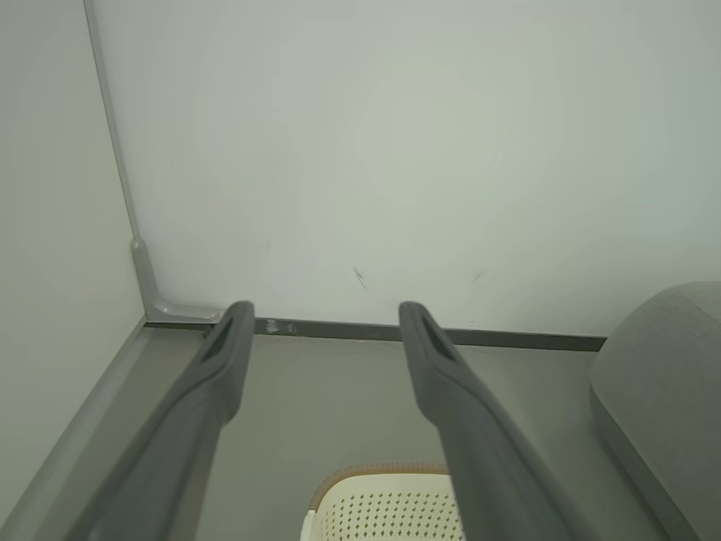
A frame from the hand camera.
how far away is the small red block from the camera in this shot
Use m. Not visible.
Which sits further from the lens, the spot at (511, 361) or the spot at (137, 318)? spot at (511, 361)
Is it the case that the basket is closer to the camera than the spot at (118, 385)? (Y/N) Y.
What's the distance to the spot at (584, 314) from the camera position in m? 0.955
